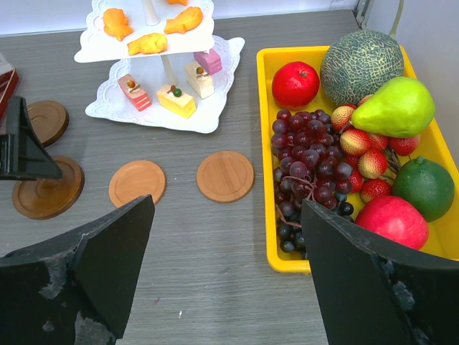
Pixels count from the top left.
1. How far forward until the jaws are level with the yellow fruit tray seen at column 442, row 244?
8 centimetres
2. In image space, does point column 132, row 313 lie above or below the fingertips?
Below
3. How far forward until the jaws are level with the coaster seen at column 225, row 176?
19 centimetres
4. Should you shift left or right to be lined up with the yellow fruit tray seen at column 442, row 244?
Right
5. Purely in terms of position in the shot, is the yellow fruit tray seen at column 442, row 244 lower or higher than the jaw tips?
Lower
